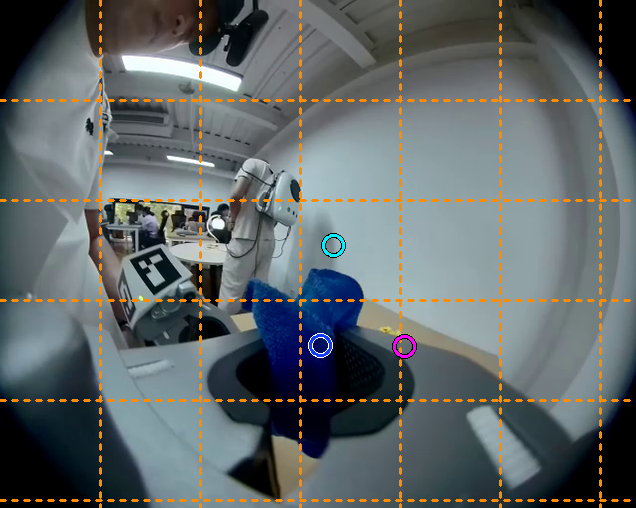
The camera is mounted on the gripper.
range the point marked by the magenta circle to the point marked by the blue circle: 4 cm
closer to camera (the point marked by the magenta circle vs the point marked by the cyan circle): The point marked by the magenta circle
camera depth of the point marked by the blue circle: 6 cm
